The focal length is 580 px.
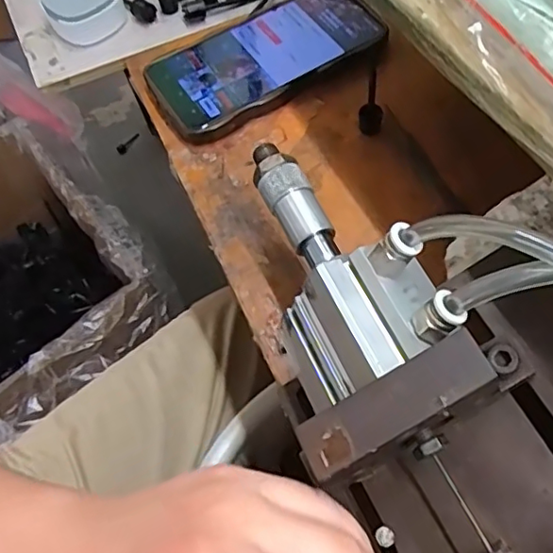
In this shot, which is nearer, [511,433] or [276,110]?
[511,433]

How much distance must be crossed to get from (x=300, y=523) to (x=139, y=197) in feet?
3.94

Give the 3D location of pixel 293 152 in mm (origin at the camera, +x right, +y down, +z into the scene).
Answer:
(11, -81, 371)

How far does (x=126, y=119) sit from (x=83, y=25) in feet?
2.95

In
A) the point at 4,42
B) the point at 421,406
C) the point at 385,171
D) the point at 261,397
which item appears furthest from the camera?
the point at 4,42

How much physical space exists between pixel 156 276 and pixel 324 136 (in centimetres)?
32.1

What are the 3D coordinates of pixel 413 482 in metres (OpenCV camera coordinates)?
(0.060, 0.088, 0.260)

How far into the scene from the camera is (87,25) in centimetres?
42.1

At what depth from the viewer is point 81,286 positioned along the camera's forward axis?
860 millimetres

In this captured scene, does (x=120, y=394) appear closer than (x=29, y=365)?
Yes

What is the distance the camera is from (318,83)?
1.282 feet

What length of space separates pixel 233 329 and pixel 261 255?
0.569 ft

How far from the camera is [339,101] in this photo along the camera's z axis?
1.270ft

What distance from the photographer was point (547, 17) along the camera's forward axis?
201mm

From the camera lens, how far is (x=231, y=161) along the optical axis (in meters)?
0.38

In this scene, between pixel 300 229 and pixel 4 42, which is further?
pixel 4 42

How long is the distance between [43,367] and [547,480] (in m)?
0.50

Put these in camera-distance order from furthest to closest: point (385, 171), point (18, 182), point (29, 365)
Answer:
point (18, 182) → point (29, 365) → point (385, 171)

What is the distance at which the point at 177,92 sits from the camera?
1.268 ft

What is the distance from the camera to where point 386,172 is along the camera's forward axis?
0.36 metres

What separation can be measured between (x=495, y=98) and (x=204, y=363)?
34.9 centimetres

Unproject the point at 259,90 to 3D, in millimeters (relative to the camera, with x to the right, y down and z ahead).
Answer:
(-11, -125, 381)

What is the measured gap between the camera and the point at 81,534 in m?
0.21
